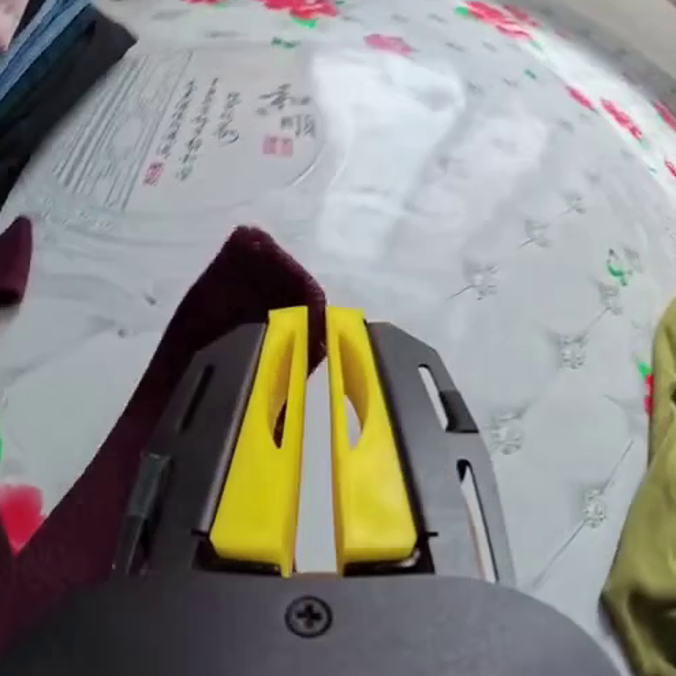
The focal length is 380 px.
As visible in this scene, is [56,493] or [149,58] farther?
[149,58]

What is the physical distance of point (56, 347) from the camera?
32.2 cm

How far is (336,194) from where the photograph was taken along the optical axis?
0.48 meters

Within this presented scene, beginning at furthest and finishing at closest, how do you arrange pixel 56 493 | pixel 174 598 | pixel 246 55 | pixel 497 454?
pixel 246 55
pixel 497 454
pixel 56 493
pixel 174 598

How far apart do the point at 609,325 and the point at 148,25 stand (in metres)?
1.01

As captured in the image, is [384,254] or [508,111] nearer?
[384,254]

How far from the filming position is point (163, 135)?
0.46m

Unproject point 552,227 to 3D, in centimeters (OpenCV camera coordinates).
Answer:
(36.0, -17.8, 57.4)

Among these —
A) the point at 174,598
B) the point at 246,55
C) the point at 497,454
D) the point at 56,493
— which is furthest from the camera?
the point at 246,55

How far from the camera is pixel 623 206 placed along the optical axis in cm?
68.2

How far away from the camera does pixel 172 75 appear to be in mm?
509

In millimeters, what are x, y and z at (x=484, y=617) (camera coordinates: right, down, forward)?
(23, 41, 47)

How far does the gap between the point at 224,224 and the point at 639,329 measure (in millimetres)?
669

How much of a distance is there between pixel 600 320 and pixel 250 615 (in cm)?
63.7

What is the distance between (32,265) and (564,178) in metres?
0.89

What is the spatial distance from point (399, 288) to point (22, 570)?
1.608ft

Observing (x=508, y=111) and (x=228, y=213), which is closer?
(x=228, y=213)

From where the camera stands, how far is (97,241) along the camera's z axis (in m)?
0.38

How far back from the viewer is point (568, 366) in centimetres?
47.3

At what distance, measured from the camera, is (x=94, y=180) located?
0.40 meters

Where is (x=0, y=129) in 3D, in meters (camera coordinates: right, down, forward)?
(-0.400, -0.252, 0.303)

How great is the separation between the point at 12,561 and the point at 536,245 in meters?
0.76

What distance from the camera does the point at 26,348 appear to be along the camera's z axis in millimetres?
312
